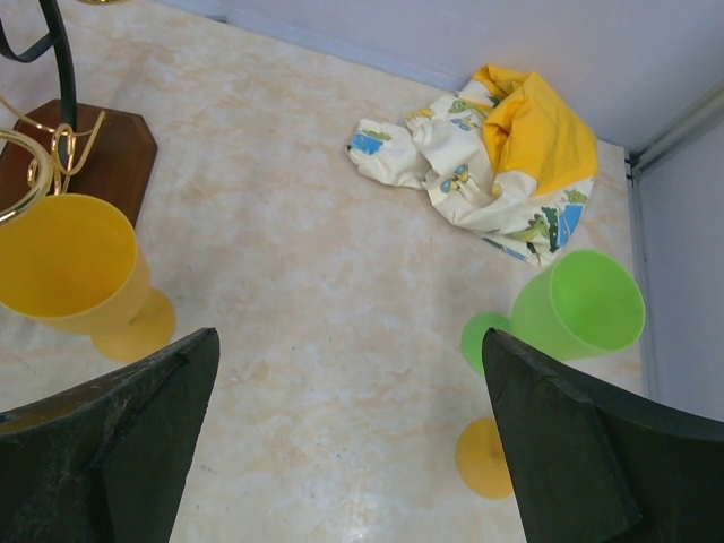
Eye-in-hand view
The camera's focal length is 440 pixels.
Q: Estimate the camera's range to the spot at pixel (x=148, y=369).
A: From the viewpoint of this photo, the spot at pixel (x=148, y=369) is 101 mm away.
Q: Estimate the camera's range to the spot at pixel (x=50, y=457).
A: From the viewpoint of this photo, the spot at pixel (x=50, y=457) is 66 mm away.
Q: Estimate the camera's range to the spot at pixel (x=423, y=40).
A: From the viewpoint of this photo, the spot at pixel (x=423, y=40) is 579 mm away.
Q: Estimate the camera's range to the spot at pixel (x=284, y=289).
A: From the viewpoint of this photo, the spot at pixel (x=284, y=289) is 460 mm away.
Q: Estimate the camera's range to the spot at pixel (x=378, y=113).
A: From the viewpoint of this photo, the spot at pixel (x=378, y=113) is 572 mm away.
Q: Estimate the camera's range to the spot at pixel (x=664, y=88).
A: From the viewpoint of this photo, the spot at pixel (x=664, y=88) is 579 mm away.
